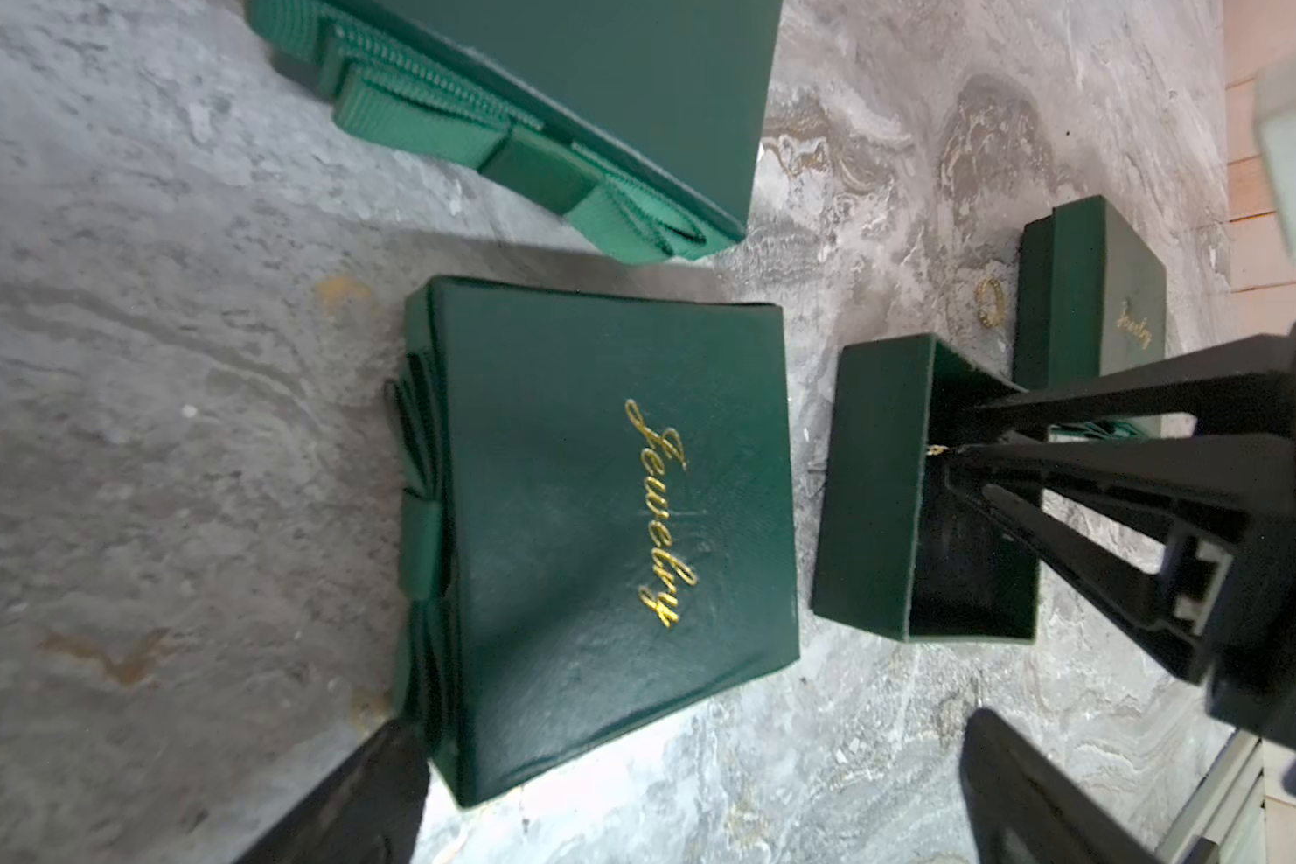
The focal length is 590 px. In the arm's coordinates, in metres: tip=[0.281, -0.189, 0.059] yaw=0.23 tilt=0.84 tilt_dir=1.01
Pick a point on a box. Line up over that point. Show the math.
Box: pixel (593, 419)
Spot straight below the gripper: (617, 695)
Gap right in the image ≈ -0.006 m
Gap up in the image ≈ 0.050 m
Image right, in the arm's axes = (cos(yaw), sin(yaw)) = (cos(0.23), sin(0.23)) = (0.974, 0.228)
Image up, in the arm's axes = (-sin(yaw), cos(yaw)) = (-0.228, 0.974)
Move = gap right × image right + gap up × image up = -0.006 × (0.974, 0.228) + 0.050 × (-0.228, 0.974) = (-0.017, 0.047) m
Target = tip + move = (0.281, -0.189) + (-0.017, 0.047) = (0.264, -0.142) m
Distance to move = √((-0.017)² + 0.047²) = 0.050 m
Lined up before the move (within 0.02 m)? 0.050 ≥ 0.02, so no
